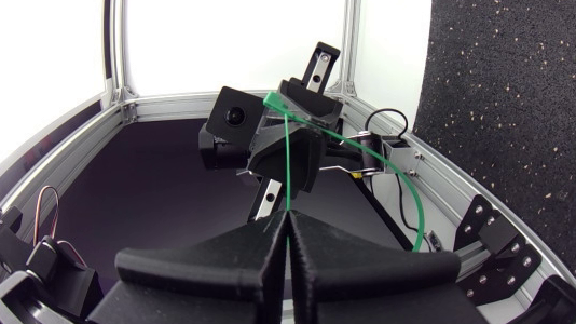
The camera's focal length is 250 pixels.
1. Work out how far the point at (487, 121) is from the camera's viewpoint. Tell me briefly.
The point at (487, 121) is at a depth of 11.2in.
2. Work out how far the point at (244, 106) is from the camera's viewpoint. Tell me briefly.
The point at (244, 106) is at a depth of 7.9in.
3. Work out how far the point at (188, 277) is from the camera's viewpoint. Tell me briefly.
The point at (188, 277) is at a depth of 1.5in.
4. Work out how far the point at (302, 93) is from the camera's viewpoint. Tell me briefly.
The point at (302, 93) is at a depth of 6.7in.
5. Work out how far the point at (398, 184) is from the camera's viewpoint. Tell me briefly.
The point at (398, 184) is at a depth of 21.4in.
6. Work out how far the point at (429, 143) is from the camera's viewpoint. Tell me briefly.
The point at (429, 143) is at a depth of 16.9in.
